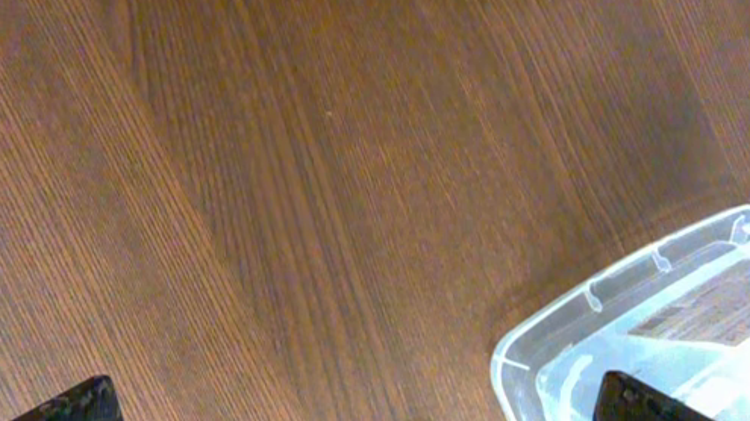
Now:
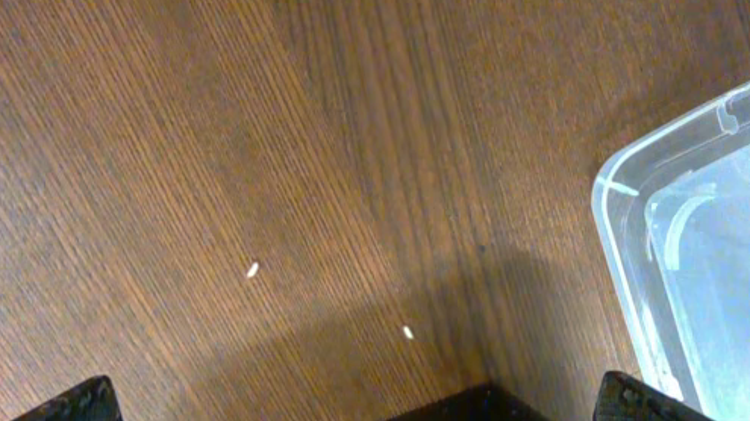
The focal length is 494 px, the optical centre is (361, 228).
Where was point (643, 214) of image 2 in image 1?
[535, 385]
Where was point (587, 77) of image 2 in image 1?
[475, 272]
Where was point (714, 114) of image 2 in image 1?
[583, 295]
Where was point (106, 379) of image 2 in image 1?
on the gripper
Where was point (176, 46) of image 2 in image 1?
[128, 266]
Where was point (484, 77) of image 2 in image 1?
[390, 278]
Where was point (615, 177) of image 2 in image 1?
[508, 354]
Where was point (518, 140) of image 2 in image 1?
[424, 327]
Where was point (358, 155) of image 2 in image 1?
[285, 349]
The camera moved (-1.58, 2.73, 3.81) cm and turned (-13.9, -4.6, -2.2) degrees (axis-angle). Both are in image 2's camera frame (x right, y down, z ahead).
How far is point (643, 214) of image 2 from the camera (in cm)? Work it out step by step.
Same point in image 1: (535, 385)
Lens distortion: small
Corrected for the turn = (535, 385) rotated by (13.9, 4.6, 2.2) degrees = (568, 270)
Shift in x = 568 - 643 = -75 px
Pixels from centre = 568 - 361 = 207 px
Depth = (focal length * move right - pixels from centre * move ahead) / shift = (494 * (-1.58) - 207 * 3.81) / (-75) = (-780.52 - 788.67) / (-75) = -1569.19 / (-75) = 20.9 cm
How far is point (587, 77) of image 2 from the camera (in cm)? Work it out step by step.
Same point in image 1: (475, 272)
Lens distortion: small
Corrected for the turn = (475, 272) rotated by (13.9, 4.6, 2.2) degrees = (519, 156)
Shift in y = 156 - 77 = 79 px
Pixels from centre = 156 - 228 = -72 px
Depth = (focal length * move down - pixels from centre * move ahead) / shift = (494 * 2.73 - (-72) * 3.81) / 79 = (1348.62 - (-274.32)) / 79 = 1622.94 / 79 = 20.5 cm
